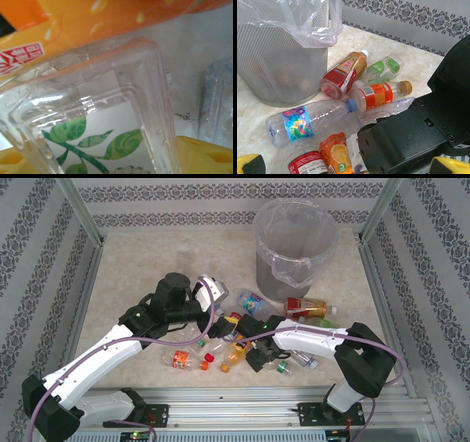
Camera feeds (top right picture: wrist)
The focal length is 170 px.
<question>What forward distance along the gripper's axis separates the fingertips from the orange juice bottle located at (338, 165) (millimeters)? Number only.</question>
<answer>143</answer>
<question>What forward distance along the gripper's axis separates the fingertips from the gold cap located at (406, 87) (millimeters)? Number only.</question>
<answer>336</answer>
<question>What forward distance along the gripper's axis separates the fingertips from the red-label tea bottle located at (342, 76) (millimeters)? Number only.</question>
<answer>324</answer>
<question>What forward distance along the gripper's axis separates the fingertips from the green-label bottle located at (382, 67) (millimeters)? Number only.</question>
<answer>372</answer>
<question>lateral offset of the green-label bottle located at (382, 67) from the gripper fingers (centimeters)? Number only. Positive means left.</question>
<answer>-9.5</answer>
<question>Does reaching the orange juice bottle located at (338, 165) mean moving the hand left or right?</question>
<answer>left</answer>
